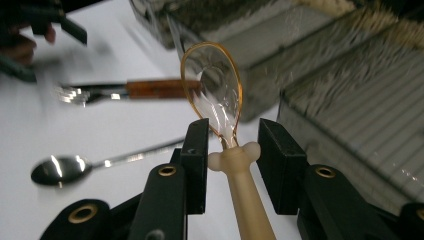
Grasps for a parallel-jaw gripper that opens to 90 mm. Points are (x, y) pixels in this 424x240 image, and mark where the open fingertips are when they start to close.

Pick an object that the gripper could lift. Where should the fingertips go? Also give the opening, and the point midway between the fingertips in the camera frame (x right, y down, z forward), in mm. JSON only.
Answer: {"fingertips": [[54, 155], [74, 191]], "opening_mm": 58, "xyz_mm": [-151, 54, 221]}

